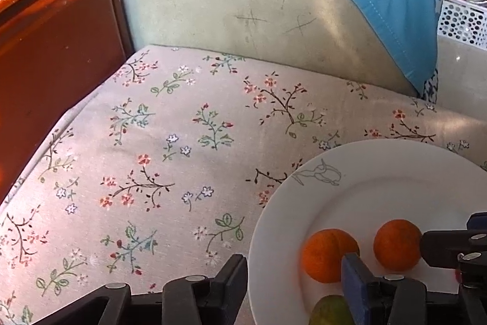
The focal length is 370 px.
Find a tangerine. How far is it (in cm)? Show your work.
Pixel: (323, 252)
Edges: (312, 278), (342, 230)
Apparent span = sqrt((342 - 312)**2 + (278 - 230)**2) = 57 px
Actual span ~ 3.2 cm
Depth = focal length * actual span / apparent span = 370 * 3.2 / 57 = 20.8 cm
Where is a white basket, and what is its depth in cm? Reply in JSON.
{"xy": [485, 29], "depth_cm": 98.6}
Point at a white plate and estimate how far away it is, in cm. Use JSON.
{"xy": [358, 186], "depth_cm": 25.2}
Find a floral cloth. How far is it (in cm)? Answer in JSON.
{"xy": [154, 179], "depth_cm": 26.0}
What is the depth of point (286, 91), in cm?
31.4
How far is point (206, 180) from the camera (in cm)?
26.0
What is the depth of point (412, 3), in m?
0.255
